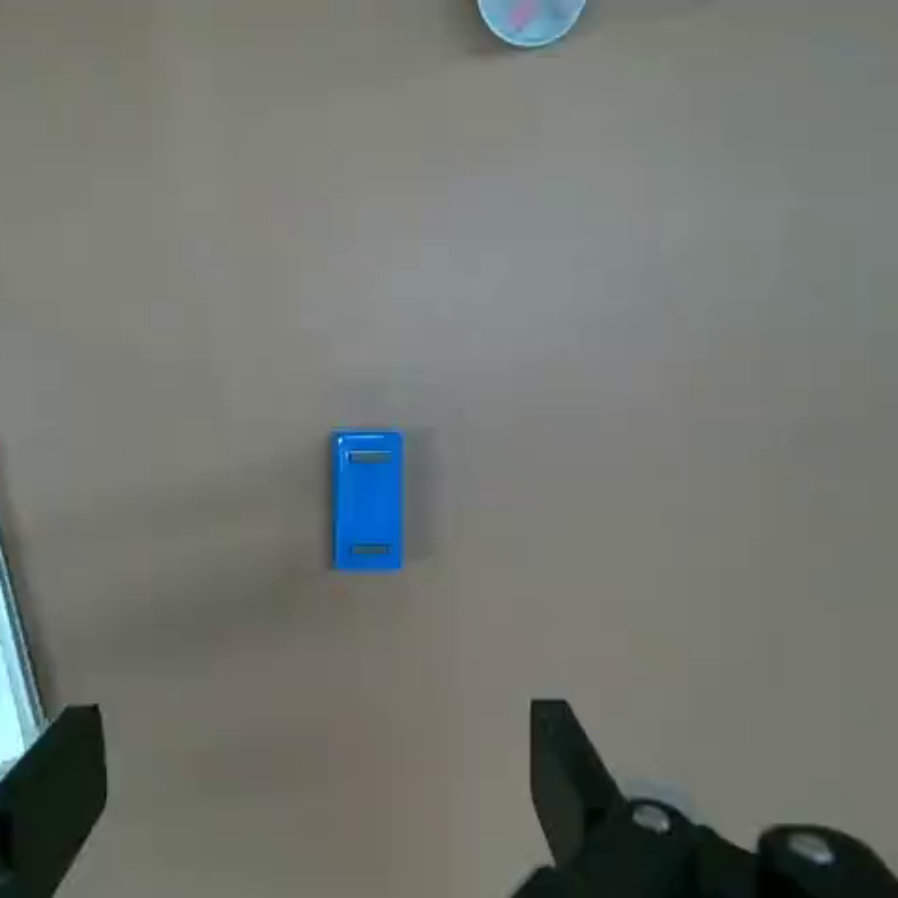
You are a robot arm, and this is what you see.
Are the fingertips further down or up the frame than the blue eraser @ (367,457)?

Down.

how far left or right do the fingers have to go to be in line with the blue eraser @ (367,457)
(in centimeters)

Right 1.0 cm.

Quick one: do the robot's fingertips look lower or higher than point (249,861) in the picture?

Higher.

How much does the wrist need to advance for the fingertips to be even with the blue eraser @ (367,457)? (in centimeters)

About 39.9 cm.

